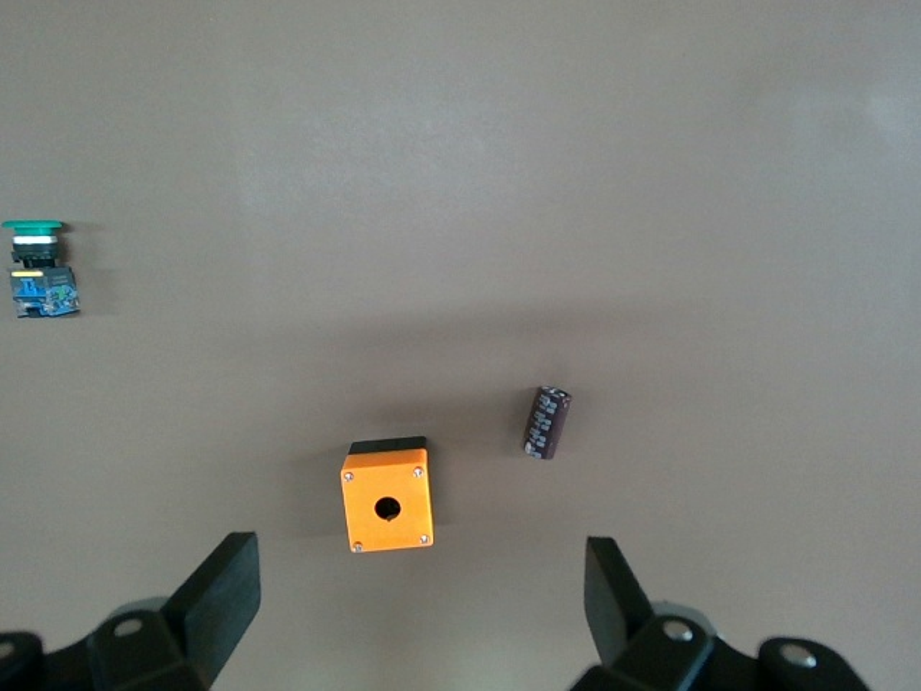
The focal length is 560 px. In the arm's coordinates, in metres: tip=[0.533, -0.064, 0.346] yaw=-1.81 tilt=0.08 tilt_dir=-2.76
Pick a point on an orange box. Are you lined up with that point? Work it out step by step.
Orange box: at (384, 471)
Where the gripper would land: (430, 344)
Gap right in the picture ≈ -0.040 m
Gap up in the picture ≈ -0.097 m
Picture right, in the arm's axes = (cos(yaw), sin(yaw)) = (cos(-1.81), sin(-1.81)) = (-0.237, -0.972)
Picture up, in the arm's axes = (-sin(yaw), cos(yaw)) = (0.972, -0.237)
Move = gap right * picture right + gap up * picture up = -0.040 * (-0.237, -0.972) + (-0.097) * (0.972, -0.237) = (-0.085, 0.062) m
Goal = tip + move = (0.533, -0.064) + (-0.085, 0.062) = (0.448, -0.002) m
Distance to move = sqrt((-0.085)^2 + 0.062^2) = 0.105 m
Lined up (within 0.02 m)? 0.105 >= 0.02, so no
